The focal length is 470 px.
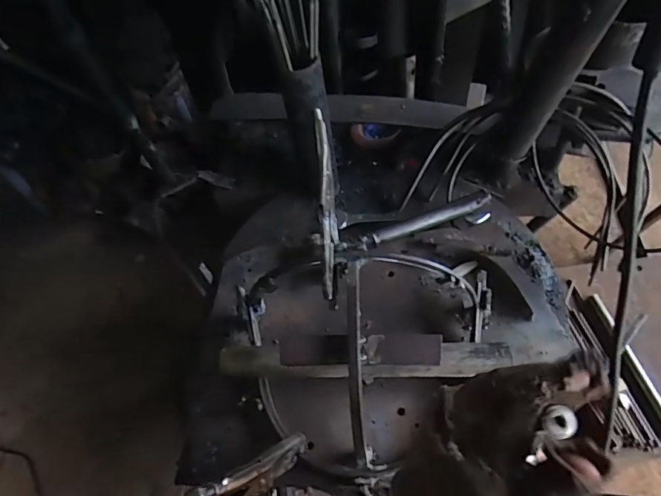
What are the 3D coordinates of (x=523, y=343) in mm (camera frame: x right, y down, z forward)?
(207, 102, 507)

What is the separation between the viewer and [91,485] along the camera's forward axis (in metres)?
1.33

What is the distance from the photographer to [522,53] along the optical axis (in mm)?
585

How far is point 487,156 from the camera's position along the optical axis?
2.158 ft

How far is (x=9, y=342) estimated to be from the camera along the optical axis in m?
1.45

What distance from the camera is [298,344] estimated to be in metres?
0.42

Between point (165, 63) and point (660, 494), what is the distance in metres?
2.04

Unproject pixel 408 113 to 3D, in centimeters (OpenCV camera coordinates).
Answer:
(11.0, -18.9, 66.2)

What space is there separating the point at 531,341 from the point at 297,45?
406mm

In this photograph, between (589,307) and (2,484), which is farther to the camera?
(2,484)

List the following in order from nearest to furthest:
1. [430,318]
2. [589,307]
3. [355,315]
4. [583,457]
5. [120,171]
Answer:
[583,457]
[355,315]
[430,318]
[589,307]
[120,171]

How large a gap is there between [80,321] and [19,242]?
47.5 cm

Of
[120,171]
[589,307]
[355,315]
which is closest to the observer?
[355,315]

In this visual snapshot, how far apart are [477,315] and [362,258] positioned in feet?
0.50

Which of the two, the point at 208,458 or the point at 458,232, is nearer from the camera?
the point at 208,458

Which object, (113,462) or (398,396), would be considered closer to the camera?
(398,396)

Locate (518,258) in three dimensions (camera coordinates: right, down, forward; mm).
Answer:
(224, 12, 562)

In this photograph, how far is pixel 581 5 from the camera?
0.45 m

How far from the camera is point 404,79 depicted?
71.2 centimetres

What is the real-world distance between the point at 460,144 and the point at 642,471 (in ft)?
3.44

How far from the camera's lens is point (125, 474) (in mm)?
1359

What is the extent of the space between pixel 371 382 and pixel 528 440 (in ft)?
0.90

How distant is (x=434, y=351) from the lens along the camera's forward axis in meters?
0.41
